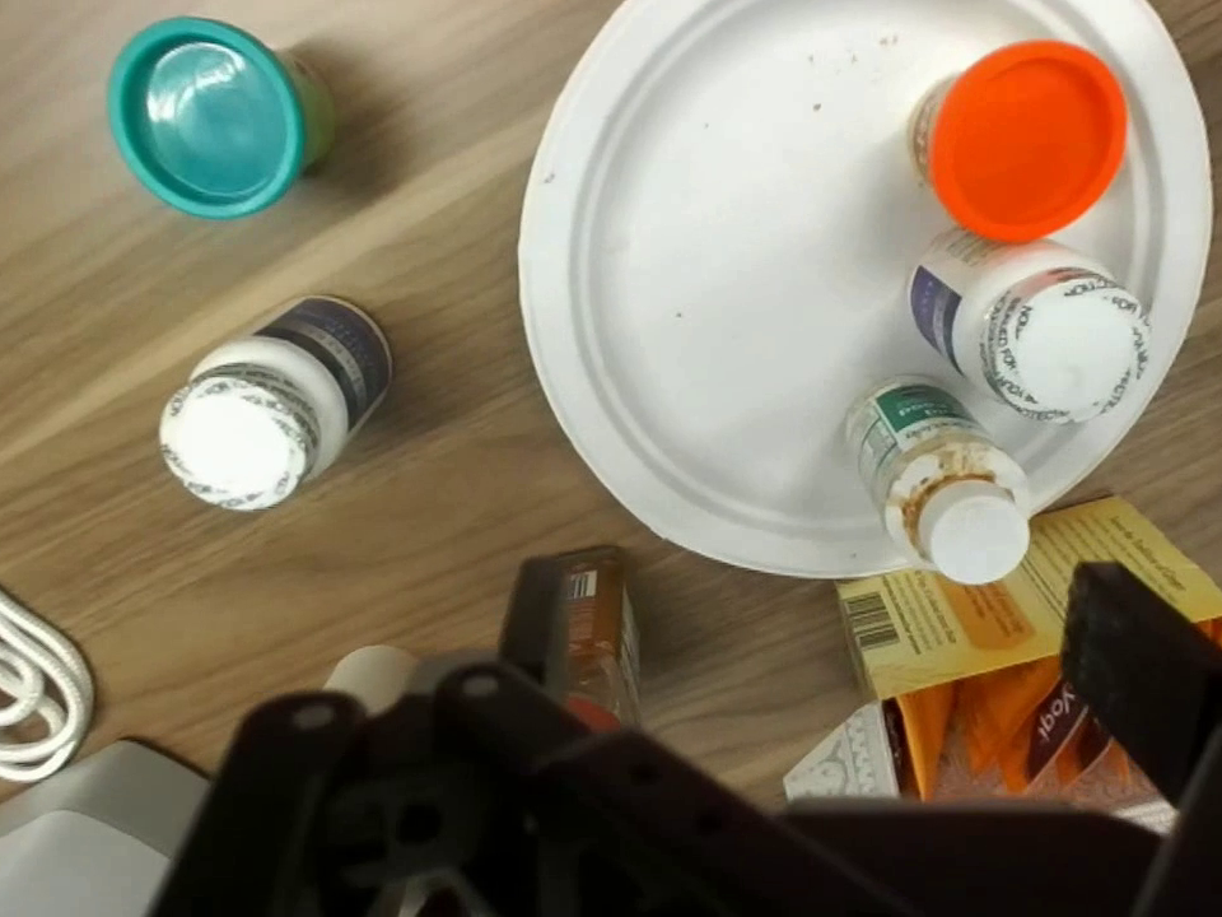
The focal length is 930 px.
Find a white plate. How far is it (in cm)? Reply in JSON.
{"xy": [733, 218], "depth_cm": 31.0}
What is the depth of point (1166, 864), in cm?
7.7
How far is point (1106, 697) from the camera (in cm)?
14.6
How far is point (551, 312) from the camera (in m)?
0.30
